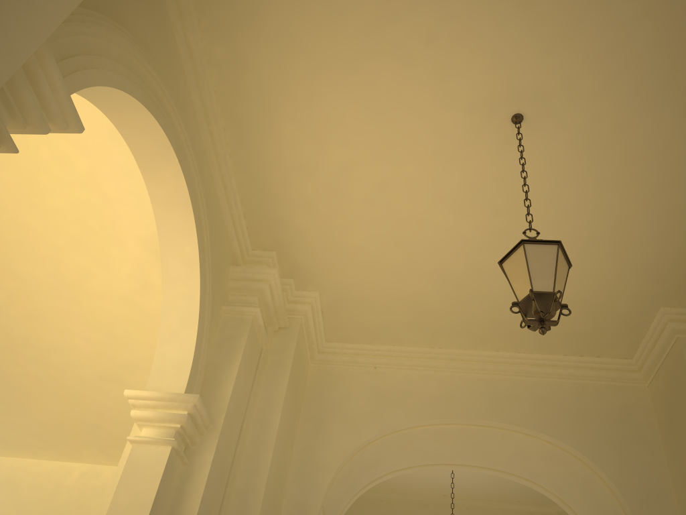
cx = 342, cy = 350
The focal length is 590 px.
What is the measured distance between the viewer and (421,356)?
7968 millimetres

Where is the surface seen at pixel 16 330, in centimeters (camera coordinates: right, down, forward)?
(-500, -31, 898)

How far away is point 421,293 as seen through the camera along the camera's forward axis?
23.5ft

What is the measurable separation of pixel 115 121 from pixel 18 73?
179 cm

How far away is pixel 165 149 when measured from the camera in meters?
4.75

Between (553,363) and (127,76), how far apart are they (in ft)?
19.8

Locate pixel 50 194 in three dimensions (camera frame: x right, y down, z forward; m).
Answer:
(-3.37, -1.80, 6.77)

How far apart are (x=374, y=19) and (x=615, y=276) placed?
3832 millimetres

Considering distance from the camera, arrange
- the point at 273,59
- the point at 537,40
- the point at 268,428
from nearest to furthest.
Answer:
1. the point at 537,40
2. the point at 273,59
3. the point at 268,428

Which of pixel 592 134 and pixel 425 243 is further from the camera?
pixel 425 243

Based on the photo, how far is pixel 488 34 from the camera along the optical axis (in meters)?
4.76

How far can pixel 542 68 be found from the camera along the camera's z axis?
16.1ft

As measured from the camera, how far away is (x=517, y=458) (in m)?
7.94

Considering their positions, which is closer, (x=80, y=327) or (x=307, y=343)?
(x=307, y=343)

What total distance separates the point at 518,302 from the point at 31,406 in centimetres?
987

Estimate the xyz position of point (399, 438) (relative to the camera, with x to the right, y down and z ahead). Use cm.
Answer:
(75, 116, 775)

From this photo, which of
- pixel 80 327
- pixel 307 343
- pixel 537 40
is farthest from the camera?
pixel 80 327

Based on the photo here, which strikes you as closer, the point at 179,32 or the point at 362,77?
the point at 179,32

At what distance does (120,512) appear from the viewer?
4.68 metres

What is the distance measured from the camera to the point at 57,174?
257 inches

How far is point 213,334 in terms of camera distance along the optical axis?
6.18 m

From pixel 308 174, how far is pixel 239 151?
72 centimetres

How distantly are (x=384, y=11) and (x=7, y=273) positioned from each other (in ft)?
20.0
